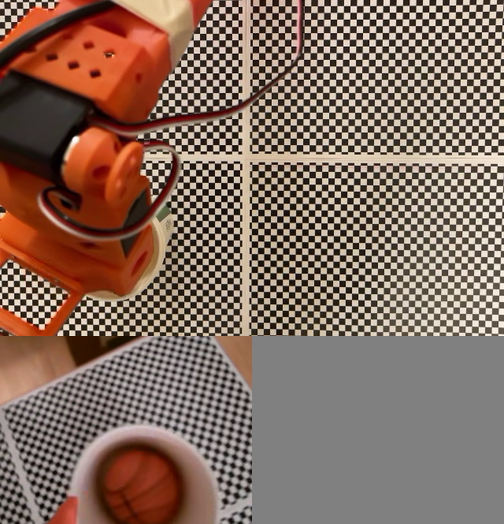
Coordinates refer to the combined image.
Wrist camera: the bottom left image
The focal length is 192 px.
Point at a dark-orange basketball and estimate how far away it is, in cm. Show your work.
Pixel: (141, 487)
Endpoints: (100, 488), (181, 492)
Span in pixels = √((181 − 100)² + (492 − 488)²) = 81 px
True span ≈ 6.8 cm
Distance from the camera = focal length × true span ÷ span in pixels = 192 × 6.8 ÷ 81 = 16.1 cm
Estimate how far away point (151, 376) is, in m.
0.231
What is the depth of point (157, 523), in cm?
15.6
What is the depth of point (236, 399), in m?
0.217
